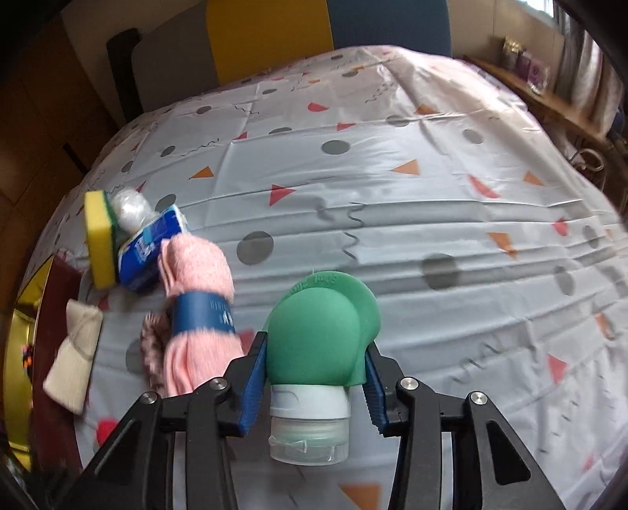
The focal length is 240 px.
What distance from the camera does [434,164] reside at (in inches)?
7.93

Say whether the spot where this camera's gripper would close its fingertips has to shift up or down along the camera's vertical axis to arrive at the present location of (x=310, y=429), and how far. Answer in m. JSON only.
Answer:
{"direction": "down", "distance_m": 0.023}

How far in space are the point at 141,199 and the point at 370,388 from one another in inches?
9.50

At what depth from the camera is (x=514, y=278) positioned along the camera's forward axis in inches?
5.50

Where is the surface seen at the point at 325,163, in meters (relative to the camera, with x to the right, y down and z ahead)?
(0.013, -0.108, 0.220)

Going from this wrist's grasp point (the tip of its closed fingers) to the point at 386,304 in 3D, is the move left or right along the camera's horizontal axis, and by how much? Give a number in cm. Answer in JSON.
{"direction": "right", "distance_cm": 4.7}

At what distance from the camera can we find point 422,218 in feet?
0.573

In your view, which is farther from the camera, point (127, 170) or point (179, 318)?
point (127, 170)

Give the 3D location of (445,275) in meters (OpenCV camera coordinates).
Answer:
(0.093, 0.001, 0.151)

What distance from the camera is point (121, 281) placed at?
0.157 meters

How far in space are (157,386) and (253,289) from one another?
0.325ft

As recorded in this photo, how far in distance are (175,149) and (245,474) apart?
433mm

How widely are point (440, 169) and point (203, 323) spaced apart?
239 millimetres

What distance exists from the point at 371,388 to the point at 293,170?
0.205 meters

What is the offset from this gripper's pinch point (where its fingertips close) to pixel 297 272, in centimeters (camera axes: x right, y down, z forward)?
(-1.1, -3.8, 3.9)

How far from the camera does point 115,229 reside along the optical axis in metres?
0.160

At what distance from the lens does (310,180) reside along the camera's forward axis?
211 mm

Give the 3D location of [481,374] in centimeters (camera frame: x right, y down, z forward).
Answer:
(10.9, 6.4, 11.7)

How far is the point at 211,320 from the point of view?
123 mm

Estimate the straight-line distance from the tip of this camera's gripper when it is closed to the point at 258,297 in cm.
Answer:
5.6

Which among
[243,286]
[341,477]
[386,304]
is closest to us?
[341,477]

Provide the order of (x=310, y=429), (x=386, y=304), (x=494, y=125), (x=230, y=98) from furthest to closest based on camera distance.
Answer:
(x=230, y=98) > (x=494, y=125) > (x=386, y=304) > (x=310, y=429)

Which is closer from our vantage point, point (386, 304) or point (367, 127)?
point (386, 304)

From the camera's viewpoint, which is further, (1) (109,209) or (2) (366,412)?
(1) (109,209)

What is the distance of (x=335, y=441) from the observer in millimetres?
78

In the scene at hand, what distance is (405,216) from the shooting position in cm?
17.7

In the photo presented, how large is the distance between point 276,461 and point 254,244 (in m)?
0.155
